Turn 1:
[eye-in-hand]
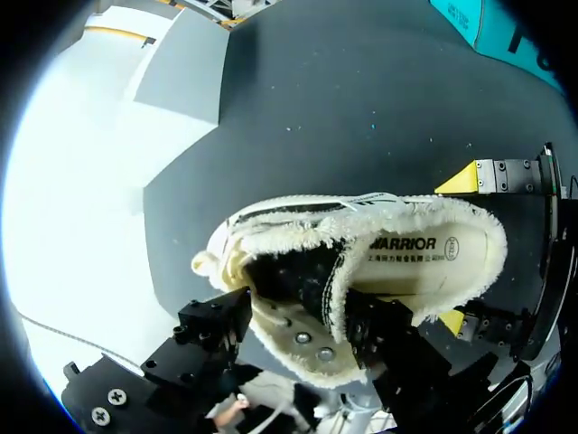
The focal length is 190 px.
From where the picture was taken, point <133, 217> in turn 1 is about 94 cm away.
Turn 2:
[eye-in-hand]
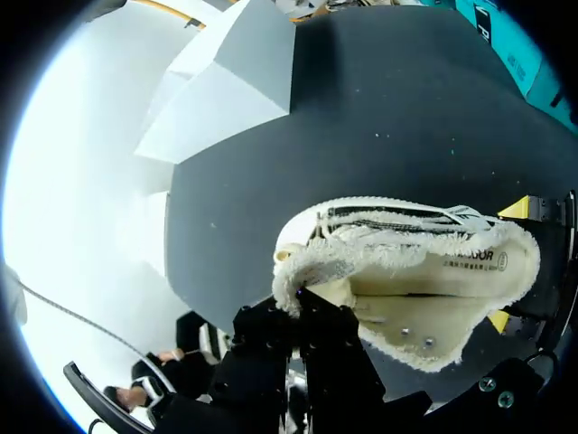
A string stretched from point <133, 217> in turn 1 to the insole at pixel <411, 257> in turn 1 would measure 142 cm.
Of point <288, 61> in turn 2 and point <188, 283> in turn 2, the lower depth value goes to point <288, 61> in turn 2.
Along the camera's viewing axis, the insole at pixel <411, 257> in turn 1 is 12 cm out.
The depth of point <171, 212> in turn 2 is 45 cm.
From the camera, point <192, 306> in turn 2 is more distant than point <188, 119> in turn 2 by 15 cm.
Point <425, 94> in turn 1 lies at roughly 11 cm from the camera.
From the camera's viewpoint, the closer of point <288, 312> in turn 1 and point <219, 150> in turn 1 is point <288, 312> in turn 1.
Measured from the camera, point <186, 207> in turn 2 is 39 cm away.
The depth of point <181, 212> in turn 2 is 41 cm.
